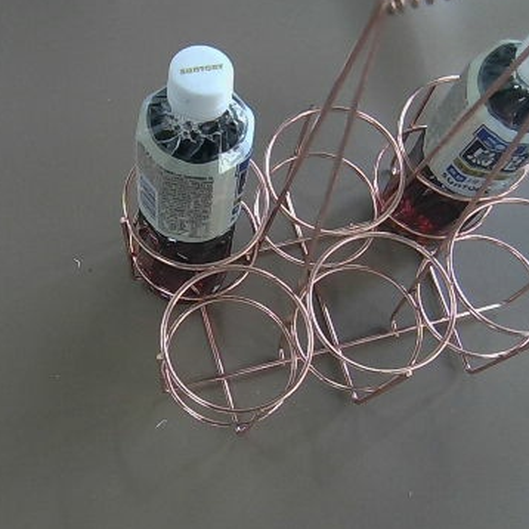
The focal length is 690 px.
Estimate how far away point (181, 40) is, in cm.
56.8
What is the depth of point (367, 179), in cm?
49.0
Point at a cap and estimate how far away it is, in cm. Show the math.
Location: (200, 80)
Opposite edges: (200, 46), (200, 120)
Apparent size = 120 − 46 = 74 px
True size ≈ 3.3 cm
Depth = focal length × true size ÷ apparent size = 690 × 3.3 ÷ 74 = 30.8 cm
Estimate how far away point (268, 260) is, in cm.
52.3
